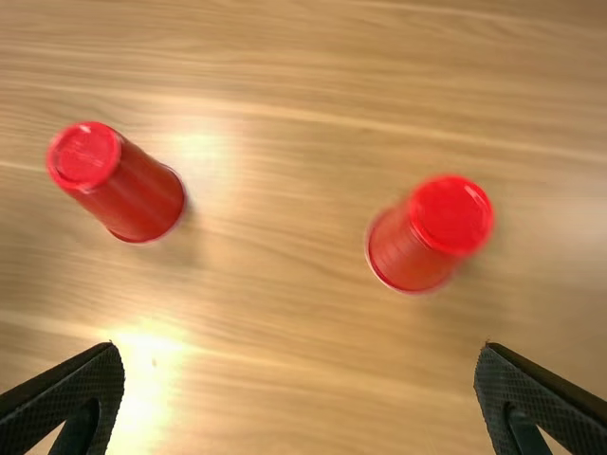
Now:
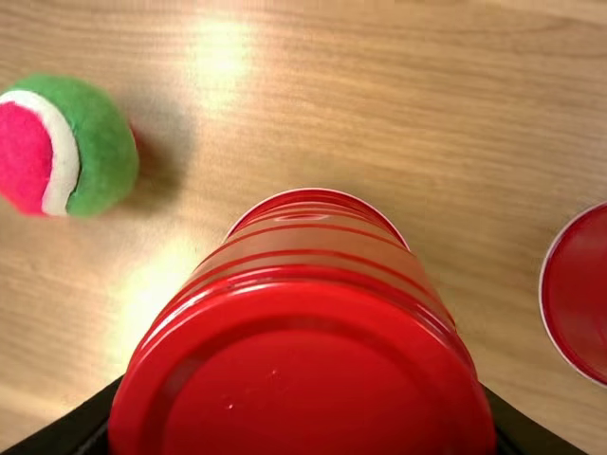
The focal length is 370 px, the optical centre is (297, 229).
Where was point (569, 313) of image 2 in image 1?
[376, 256]
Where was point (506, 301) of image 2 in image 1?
[352, 256]
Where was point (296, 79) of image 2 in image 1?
[245, 159]
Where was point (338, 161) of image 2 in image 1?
[266, 196]
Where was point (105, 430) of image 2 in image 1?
on the gripper
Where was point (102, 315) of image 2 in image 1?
[144, 281]
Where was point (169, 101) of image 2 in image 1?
[182, 172]
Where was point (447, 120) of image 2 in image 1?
[317, 174]
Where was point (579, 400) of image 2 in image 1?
[390, 302]
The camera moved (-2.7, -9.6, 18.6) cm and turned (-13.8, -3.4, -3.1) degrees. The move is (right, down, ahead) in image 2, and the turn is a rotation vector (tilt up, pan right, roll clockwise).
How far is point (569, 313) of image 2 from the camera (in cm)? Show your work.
Match in image 1: (376, 256)
Lens distortion: small
Without the rotation = (376, 256) rotated by (13.8, 3.4, 3.1) degrees = (401, 171)
Shift in x = 401 − 569 = -168 px
Pixels from centre = 401 − 297 = 104 px
Depth = (focal length × move right − pixels from centre × move ahead) ÷ shift = (370 × (-2.7) − 104 × 18.6) ÷ (-168) = (-999 − 1934.4) ÷ (-168) = -2933.4 ÷ (-168) = 17.5 cm
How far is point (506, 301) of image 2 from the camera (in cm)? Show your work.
Match in image 1: (352, 256)
Lens distortion: small
Without the rotation = (352, 256) rotated by (13.8, 3.4, 3.1) degrees = (376, 170)
Shift in y = 170 − 301 = -131 px
Pixels from centre = 170 − 229 = -59 px
Depth = (focal length × move down − pixels from centre × move ahead) ÷ shift = (370 × (-9.6) − (-59) × 18.6) ÷ (-131) = (-3552 − (-1097.4)) ÷ (-131) = -2454.6 ÷ (-131) = 18.7 cm
